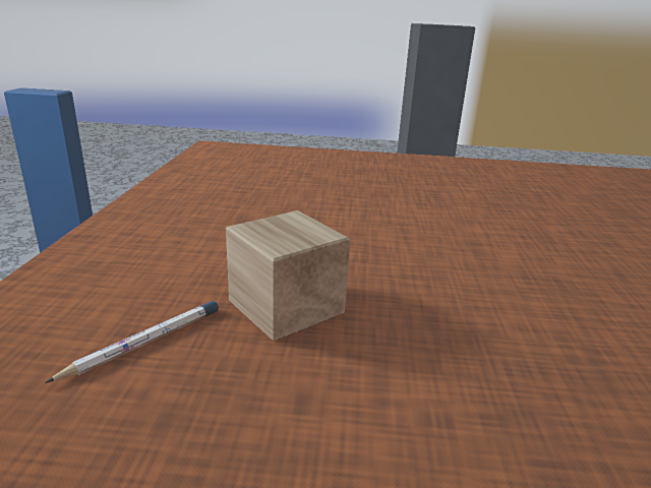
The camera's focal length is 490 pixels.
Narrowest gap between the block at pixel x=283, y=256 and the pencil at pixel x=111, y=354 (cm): 1.1
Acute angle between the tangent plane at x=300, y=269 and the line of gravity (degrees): 0
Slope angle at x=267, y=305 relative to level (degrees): 90
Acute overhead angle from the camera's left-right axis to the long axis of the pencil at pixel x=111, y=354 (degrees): 48
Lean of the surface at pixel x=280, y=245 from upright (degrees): 90
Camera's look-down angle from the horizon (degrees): 25
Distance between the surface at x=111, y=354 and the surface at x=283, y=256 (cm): 10.0
